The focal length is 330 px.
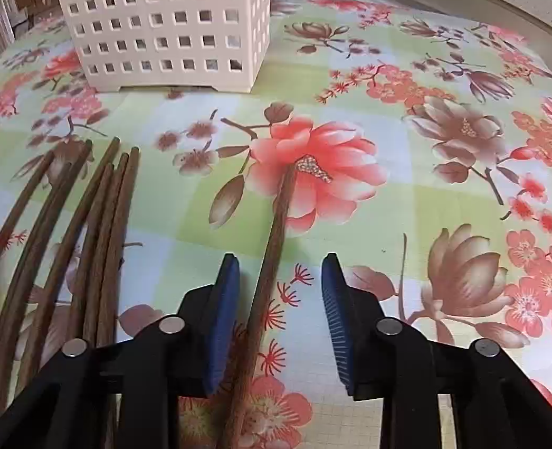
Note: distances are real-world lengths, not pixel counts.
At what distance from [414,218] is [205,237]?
0.338ft

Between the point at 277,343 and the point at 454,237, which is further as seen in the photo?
the point at 454,237

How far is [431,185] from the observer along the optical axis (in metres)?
0.167

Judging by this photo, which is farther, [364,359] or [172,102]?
[172,102]

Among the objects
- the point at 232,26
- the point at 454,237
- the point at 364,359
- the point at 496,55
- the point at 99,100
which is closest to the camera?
the point at 364,359

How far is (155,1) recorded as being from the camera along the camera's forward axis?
15.6cm

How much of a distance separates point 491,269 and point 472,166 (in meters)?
0.072

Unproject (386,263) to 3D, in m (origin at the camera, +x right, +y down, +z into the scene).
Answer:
(0.050, 0.018, 0.142)

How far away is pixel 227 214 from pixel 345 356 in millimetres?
97

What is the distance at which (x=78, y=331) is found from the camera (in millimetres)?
120

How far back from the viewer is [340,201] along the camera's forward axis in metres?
0.162

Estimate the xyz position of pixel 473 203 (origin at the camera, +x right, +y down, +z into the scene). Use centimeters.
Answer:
(11.0, -0.9, 15.9)

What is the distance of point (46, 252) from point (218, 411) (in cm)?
11.8

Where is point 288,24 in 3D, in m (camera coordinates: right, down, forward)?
(0.012, -0.203, 0.288)

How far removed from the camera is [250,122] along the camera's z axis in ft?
0.642

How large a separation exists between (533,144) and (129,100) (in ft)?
1.032

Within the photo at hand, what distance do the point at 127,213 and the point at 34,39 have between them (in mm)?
429

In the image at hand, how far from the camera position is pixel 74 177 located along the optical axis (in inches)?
6.73

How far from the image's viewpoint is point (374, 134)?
0.190m

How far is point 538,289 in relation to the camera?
5.01 inches

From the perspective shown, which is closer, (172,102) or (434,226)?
(434,226)

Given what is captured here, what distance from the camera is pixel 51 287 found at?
130 millimetres

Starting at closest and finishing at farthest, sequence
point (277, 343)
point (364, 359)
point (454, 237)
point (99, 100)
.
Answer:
point (364, 359)
point (277, 343)
point (454, 237)
point (99, 100)
